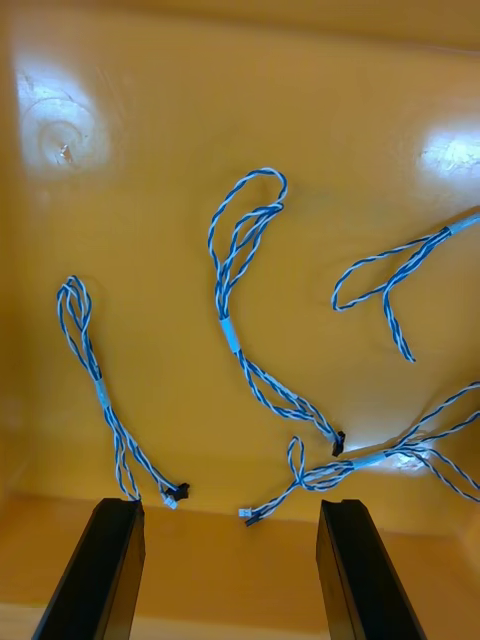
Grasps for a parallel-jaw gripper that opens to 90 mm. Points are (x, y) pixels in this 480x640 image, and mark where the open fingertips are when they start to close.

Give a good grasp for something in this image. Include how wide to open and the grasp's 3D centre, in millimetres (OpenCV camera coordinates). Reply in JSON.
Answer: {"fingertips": [[193, 302], [255, 302]], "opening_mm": 31, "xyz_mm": [-4, -9, 200]}

